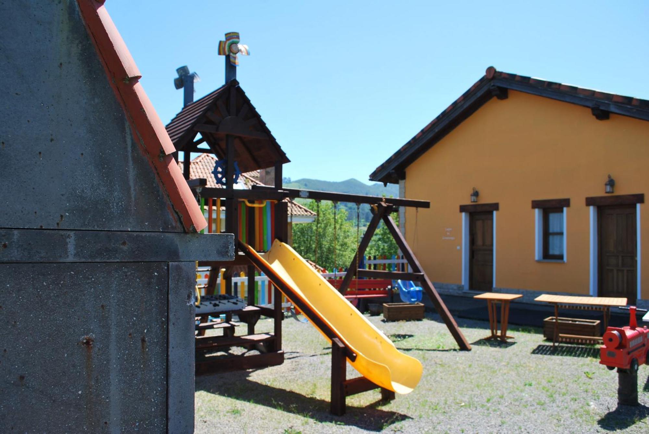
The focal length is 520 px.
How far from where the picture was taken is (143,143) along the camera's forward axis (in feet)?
7.95

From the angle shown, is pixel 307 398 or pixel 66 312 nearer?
pixel 66 312

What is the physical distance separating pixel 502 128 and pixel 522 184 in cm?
165

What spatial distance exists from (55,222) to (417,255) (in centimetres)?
1399

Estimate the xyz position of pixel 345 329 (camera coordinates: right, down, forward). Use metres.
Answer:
(0.25, 1.35, 6.21)

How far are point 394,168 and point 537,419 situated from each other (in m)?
11.4

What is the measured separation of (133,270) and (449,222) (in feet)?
42.7

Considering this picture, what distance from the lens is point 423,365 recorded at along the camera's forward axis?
709 cm

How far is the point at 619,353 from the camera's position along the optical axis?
5047 millimetres

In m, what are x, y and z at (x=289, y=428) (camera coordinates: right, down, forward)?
(-0.31, 1.87, 4.54)

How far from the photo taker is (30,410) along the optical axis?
212cm

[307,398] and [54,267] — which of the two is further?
[307,398]

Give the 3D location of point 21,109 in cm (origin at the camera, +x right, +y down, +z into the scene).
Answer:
(-126, -45, 215)

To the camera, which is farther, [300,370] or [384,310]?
[384,310]

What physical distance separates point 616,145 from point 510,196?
2.78 m

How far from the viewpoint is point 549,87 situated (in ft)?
39.8

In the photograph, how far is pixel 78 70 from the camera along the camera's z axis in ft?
7.52

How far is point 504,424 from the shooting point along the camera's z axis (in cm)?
477

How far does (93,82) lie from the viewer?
7.63ft

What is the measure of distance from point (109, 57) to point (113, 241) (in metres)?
0.83

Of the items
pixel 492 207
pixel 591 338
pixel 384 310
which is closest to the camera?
pixel 591 338

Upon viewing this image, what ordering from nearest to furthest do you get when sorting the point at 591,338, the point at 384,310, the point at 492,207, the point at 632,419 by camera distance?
the point at 632,419 → the point at 591,338 → the point at 384,310 → the point at 492,207

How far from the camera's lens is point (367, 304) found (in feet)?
39.8
